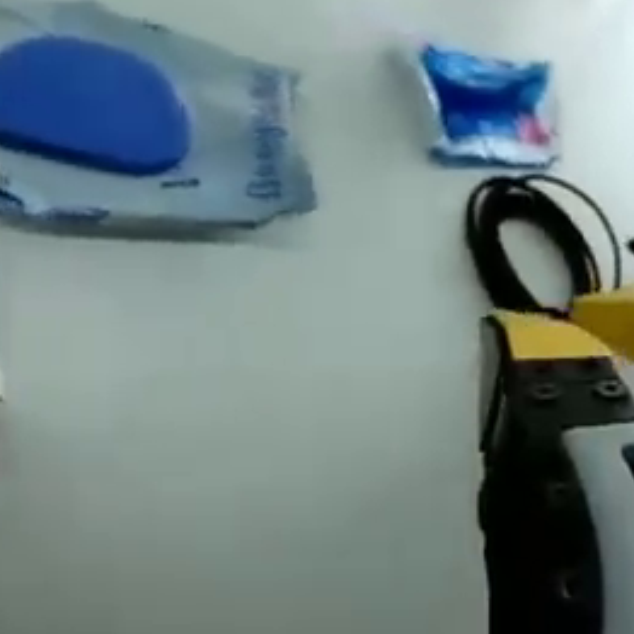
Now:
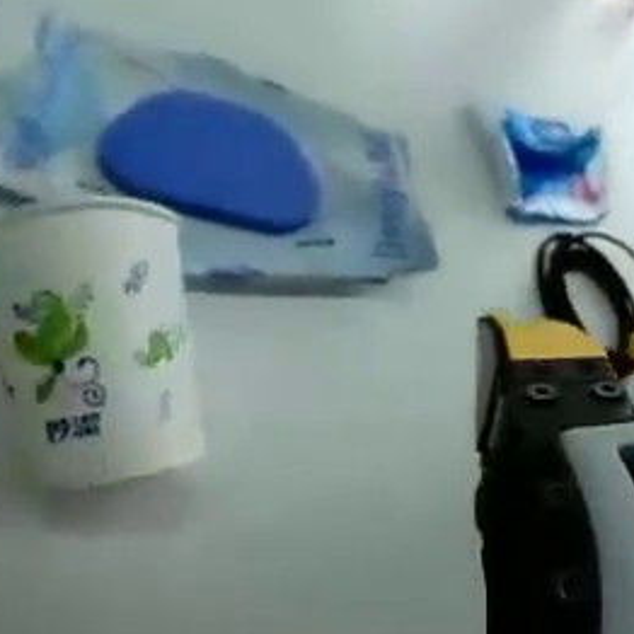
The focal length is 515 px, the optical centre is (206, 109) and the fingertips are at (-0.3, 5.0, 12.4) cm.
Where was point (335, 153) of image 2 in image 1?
[210, 91]
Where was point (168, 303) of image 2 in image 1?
out of view
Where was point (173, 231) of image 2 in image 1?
out of view
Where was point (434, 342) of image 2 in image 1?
[322, 292]
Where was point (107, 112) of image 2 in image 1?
out of view
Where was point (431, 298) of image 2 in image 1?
[315, 242]
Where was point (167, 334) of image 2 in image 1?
out of view
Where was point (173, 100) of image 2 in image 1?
[41, 45]
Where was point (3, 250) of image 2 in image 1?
out of view
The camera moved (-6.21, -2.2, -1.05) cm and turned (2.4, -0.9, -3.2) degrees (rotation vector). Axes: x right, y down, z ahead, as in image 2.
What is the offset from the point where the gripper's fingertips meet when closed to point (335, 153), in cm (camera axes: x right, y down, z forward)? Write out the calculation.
Match in image 1: (210, 91)
Lens distortion: small
Without the rotation = (210, 91) rotated by (-2.4, 0.9, 3.2) degrees = (218, 113)
Disparity in x = 218 - 335 = -117 px
Pixels from centre = 218 - 206 = 12 px
Depth = (focal length × move right - pixels from centre × move ahead) / disparity = (515 × (-6.21) - 12 × (-1.05)) / (-117) = (-3198.15 - (-12.6)) / (-117) = -3185.55 / (-117) = 27.2 cm
Right of the camera ≈ 7.0 cm
Down from the camera ≈ 2.4 cm
From the fingertips = (right, down, depth) - fingertips = (7.0, 2.4, 27.2) - (-0.3, 5.0, 12.4) = (7.3, -2.6, 14.8) cm
Would closing now pinch that exact spot? no
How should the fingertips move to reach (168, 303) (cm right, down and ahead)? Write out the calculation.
Match in image 1: out of view, so can't triangulate
Depth by eye ≈ 14.4 cm
Right of the camera ≈ -1.1 cm
Down from the camera ≈ 5.7 cm
From the fingertips = (right, down, depth) - fingertips = (-1.1, 5.7, 14.4) - (-0.3, 5.0, 12.4) = (-0.8, 0.7, 2.0) cm
Would closing now pinch that exact spot? no
